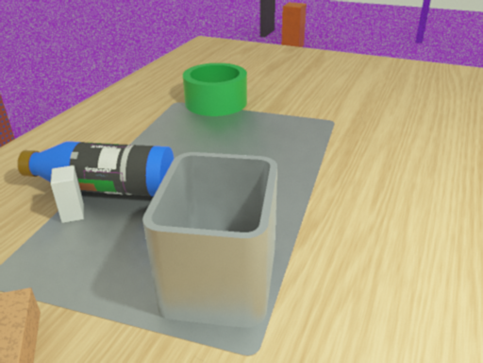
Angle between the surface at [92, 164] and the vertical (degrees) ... 38
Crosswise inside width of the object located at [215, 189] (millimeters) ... 79
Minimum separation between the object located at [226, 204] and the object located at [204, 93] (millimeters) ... 270
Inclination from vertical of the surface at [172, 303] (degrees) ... 0
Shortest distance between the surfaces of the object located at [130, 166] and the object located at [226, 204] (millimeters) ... 56
